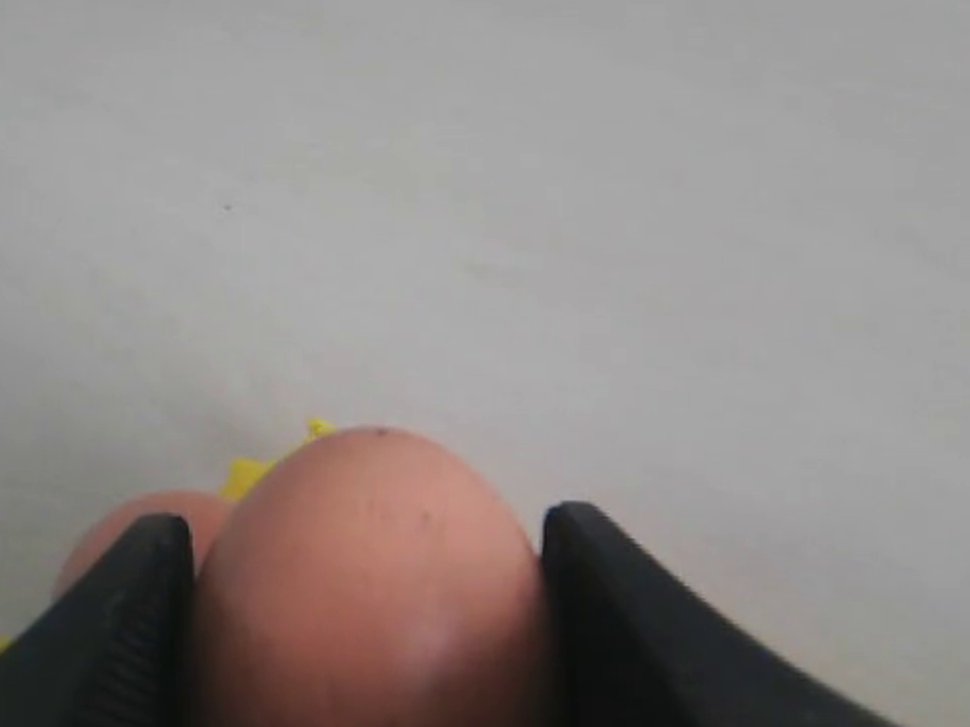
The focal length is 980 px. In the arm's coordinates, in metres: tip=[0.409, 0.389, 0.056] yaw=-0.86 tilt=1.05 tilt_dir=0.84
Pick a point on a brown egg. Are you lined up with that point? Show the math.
Brown egg: at (372, 636)
Where the gripper would land if it went straight down: (365, 583)
Offset right in the image ≈ 0.005 m
Offset up in the image ≈ -0.015 m
Image right, in the arm's axes = (cos(yaw), sin(yaw)) = (cos(-0.86), sin(-0.86)) = (0.652, -0.758)
Image up, in the arm's axes = (-sin(yaw), cos(yaw)) = (0.758, 0.652)
Move = offset right · image right + offset up · image up = 0.005 · (0.652, -0.758) + (-0.015) · (0.758, 0.652) = (-0.008, -0.014) m
Target = tip + move = (0.409, 0.389) + (-0.008, -0.014) = (0.401, 0.375) m
Length of the move = √((-0.008)² + (-0.014)²) = 0.016 m
Lined up (within 0.02 m)? 0.016 < 0.02, so yes
